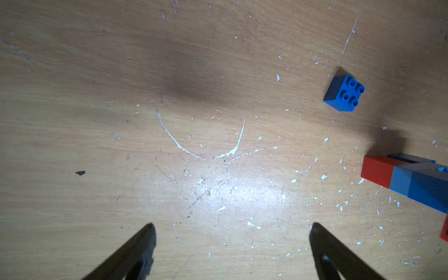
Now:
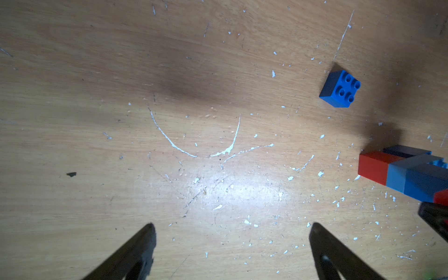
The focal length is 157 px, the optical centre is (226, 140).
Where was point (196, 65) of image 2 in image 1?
[203, 68]
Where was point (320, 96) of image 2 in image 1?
[324, 99]
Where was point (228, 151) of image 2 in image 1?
[232, 153]
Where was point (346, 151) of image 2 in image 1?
[350, 155]
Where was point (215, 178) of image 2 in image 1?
[219, 180]
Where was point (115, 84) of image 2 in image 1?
[124, 86]
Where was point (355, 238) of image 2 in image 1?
[358, 243]
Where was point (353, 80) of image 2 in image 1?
[357, 85]
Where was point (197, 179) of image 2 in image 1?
[202, 180]
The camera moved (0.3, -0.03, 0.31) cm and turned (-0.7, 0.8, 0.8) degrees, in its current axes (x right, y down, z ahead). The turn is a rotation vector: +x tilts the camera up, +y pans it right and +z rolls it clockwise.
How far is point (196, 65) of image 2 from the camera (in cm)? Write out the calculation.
In image 1: (203, 68)
Lens distortion: small, but non-square pixels can throw off triangulation
Estimated depth ≈ 16.6 cm
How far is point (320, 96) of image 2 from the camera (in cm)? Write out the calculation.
In image 1: (324, 99)
Lens distortion: small
Corrected for the turn = (324, 99) rotated by (0.7, -0.8, -0.8) degrees = (321, 96)
Parallax in x = 321 - 320 = 1 px, too small to triangulate
Estimated depth ≈ 20.5 cm
